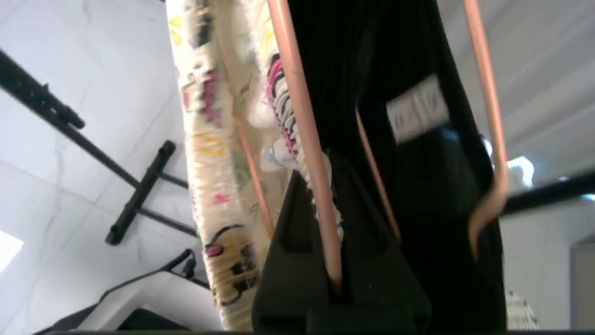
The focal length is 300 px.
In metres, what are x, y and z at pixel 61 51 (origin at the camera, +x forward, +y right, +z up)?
(1.253, -0.983, 0.490)

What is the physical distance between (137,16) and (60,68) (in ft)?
1.292

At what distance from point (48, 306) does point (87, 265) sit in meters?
0.152

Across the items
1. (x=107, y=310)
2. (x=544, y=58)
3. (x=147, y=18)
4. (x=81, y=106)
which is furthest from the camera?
(x=147, y=18)

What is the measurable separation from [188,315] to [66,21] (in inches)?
53.80

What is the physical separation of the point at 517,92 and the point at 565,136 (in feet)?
0.835

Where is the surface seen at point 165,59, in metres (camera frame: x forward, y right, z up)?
(1.291, -0.556, 0.469)

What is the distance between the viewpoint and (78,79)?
121.9 cm

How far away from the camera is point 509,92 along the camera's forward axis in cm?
102.8

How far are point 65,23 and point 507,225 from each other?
205.5 cm

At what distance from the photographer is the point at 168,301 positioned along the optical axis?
76.7 cm

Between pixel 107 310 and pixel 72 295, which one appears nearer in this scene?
pixel 107 310

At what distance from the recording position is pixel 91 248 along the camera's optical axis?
39.81 inches

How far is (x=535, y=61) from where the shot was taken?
0.886 metres

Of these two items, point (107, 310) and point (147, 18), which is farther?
point (147, 18)

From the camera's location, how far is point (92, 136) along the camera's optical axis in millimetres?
1142

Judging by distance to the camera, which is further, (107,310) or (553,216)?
(553,216)

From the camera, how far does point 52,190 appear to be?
1.062 metres

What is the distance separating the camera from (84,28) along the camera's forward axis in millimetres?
1303

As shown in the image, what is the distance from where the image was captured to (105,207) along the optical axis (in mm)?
1061

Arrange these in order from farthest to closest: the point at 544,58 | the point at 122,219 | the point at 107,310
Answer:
the point at 122,219 > the point at 544,58 > the point at 107,310

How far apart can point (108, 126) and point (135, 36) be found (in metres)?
0.444

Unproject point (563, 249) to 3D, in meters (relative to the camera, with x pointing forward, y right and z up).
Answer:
(1.187, 1.079, -0.329)
